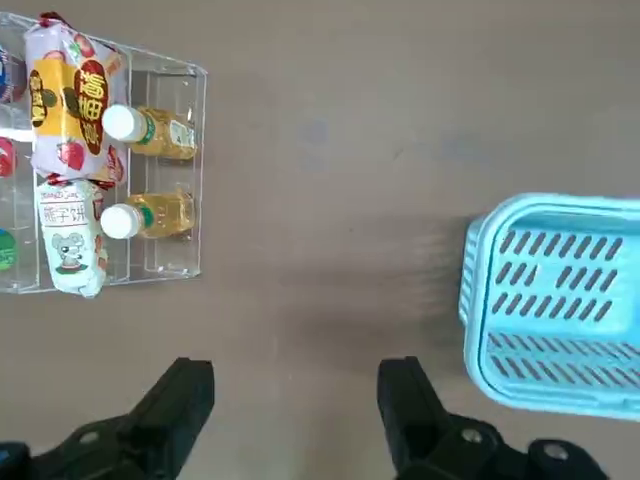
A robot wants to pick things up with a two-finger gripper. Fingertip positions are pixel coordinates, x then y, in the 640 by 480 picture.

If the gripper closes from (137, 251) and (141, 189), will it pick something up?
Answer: Yes

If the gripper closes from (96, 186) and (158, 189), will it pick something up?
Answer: No

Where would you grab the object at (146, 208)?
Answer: [[110, 190], [158, 243]]

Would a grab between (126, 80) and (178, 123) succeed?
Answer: No

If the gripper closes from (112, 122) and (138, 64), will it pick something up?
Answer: No

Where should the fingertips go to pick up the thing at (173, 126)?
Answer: [[130, 155], [142, 99]]

